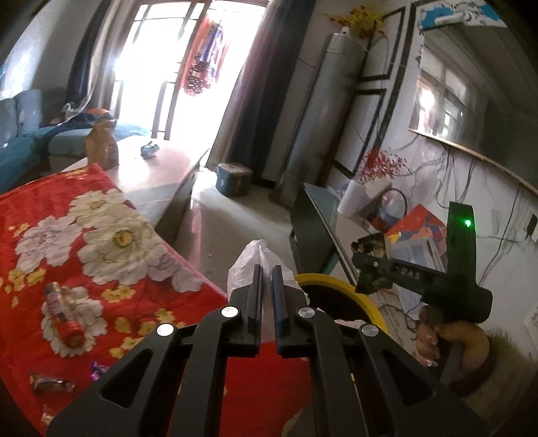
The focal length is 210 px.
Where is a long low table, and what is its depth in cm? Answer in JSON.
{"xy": [161, 168], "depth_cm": 95.7}
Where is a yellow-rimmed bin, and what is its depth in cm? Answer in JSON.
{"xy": [336, 281], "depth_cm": 46.7}
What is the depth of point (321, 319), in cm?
7.1
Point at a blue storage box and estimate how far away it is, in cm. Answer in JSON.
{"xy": [234, 180], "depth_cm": 176.6}
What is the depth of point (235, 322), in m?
0.071
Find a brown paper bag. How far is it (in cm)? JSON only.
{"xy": [101, 148], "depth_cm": 67.8}
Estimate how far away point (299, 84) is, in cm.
166.7
